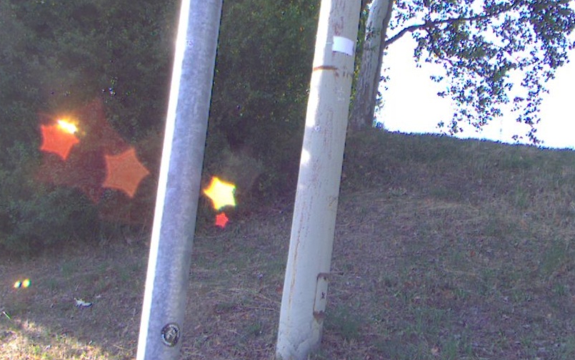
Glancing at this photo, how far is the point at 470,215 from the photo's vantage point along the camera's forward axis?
9328mm

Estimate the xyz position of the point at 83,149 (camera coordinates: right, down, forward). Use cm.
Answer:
(-257, -35, 923)

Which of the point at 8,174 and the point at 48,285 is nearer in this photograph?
the point at 48,285

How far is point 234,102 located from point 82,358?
507cm

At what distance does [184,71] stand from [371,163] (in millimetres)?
9806

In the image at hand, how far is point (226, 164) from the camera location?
32.8 ft

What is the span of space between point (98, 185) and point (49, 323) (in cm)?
276

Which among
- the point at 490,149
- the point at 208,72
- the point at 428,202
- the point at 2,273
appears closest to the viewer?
the point at 208,72

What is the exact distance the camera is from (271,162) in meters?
10.3

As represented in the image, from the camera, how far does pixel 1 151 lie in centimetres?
993

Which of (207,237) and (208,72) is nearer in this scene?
(208,72)

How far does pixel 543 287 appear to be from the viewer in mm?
6951

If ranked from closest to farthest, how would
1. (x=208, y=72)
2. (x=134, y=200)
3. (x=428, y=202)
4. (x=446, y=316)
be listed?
(x=208, y=72) → (x=446, y=316) → (x=134, y=200) → (x=428, y=202)

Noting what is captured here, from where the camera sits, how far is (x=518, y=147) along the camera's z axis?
12573 millimetres

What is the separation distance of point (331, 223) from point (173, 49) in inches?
118

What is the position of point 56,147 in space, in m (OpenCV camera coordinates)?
(-3.05, -0.38, 9.63)

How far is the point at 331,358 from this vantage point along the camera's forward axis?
546cm

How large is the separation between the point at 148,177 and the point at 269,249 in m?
2.11

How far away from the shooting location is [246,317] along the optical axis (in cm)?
626

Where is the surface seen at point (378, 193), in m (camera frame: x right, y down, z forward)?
(1.39, 0.20, 10.69)

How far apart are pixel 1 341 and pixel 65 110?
3809 mm

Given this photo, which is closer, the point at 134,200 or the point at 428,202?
the point at 134,200

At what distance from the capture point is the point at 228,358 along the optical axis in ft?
18.3
